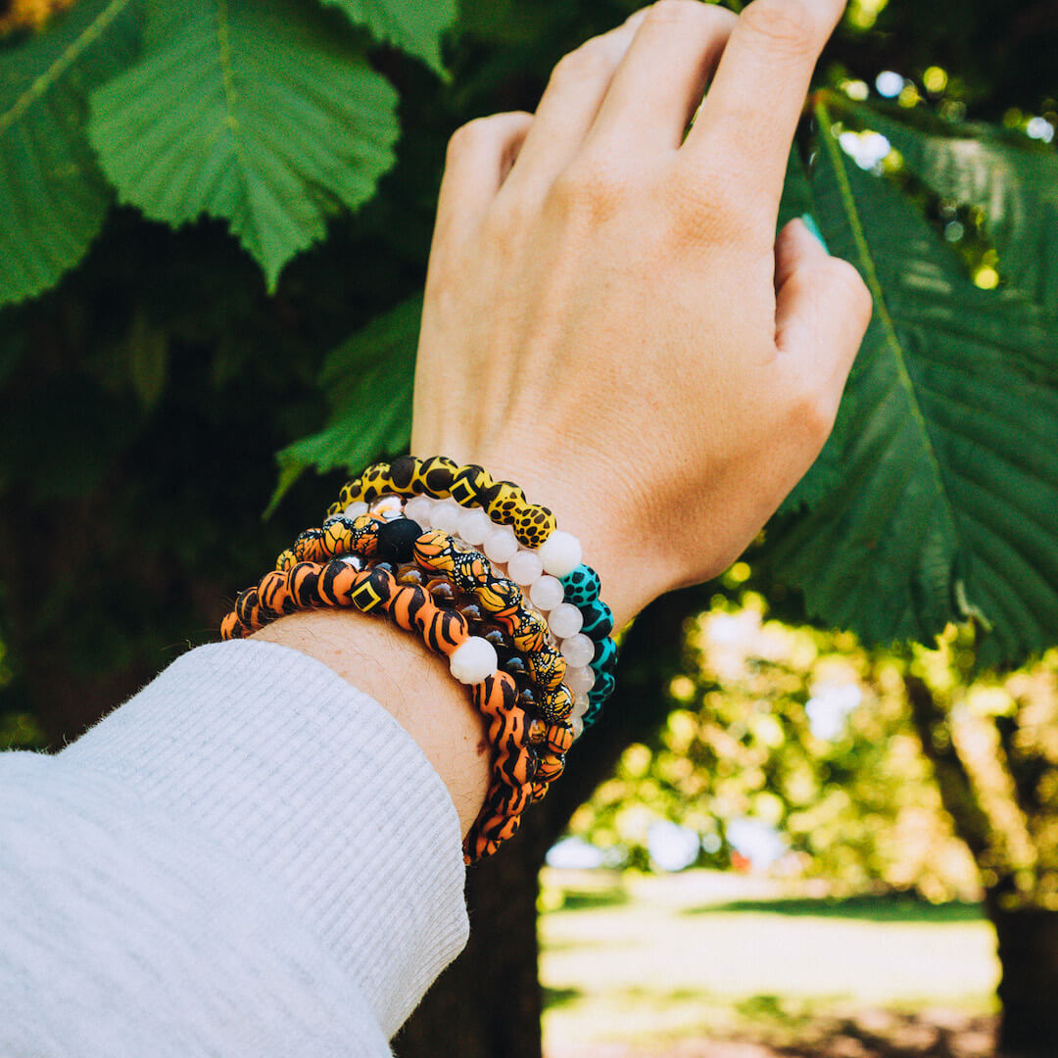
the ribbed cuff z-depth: 27.0 cm.
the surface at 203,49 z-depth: 44.9 cm.
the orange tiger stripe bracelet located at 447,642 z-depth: 30.4 cm.
